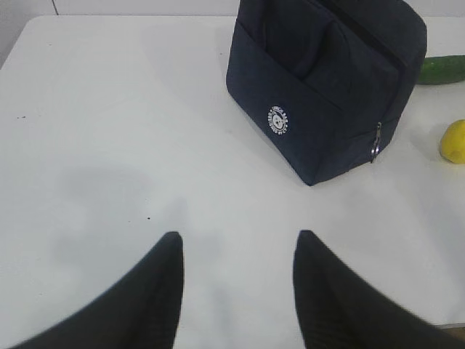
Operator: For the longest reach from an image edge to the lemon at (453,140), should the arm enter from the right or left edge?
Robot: left
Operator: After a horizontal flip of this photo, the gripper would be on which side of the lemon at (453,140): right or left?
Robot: right
